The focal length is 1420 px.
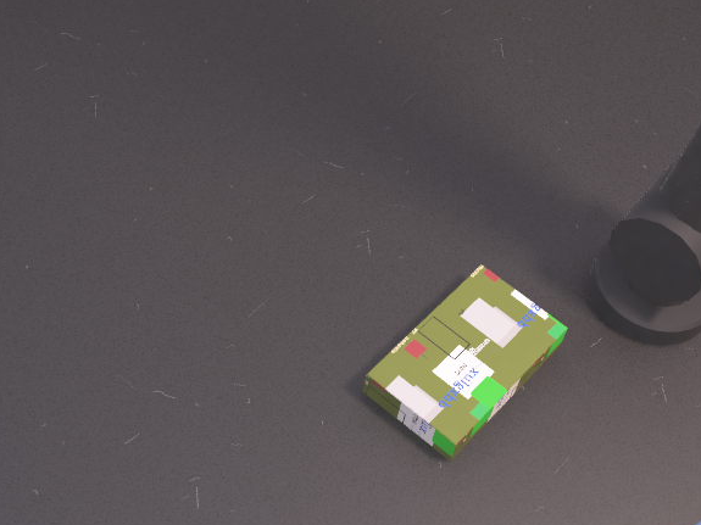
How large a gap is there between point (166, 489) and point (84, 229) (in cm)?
32.9

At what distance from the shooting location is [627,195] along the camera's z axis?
1676 mm

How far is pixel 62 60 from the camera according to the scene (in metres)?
1.701

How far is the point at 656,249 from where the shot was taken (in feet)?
4.764

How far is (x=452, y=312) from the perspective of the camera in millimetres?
1506

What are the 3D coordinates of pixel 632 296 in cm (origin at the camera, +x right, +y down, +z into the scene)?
(30.9, 3.7, 154.6)

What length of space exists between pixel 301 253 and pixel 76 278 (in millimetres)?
246

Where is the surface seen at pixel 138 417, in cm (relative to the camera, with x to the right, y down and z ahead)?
(-21.5, 15.7, 143.4)

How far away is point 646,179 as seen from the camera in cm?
169.4

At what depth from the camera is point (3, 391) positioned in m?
1.434

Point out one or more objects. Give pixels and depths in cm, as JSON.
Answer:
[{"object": "box", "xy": [465, 361], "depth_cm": 147.2}]

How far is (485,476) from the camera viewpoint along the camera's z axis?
56.58 inches

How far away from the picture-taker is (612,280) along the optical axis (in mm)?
1556
